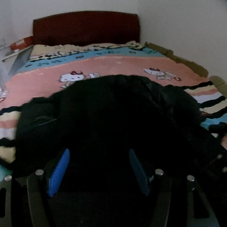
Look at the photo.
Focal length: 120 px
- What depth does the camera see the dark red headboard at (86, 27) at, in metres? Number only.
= 1.137
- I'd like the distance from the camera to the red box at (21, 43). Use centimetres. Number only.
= 83.8
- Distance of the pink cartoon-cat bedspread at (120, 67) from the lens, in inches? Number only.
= 28.1
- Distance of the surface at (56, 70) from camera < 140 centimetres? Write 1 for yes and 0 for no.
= 1
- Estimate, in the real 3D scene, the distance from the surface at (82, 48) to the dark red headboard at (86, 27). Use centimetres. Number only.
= 32.5
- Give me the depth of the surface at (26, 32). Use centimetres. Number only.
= 92.5
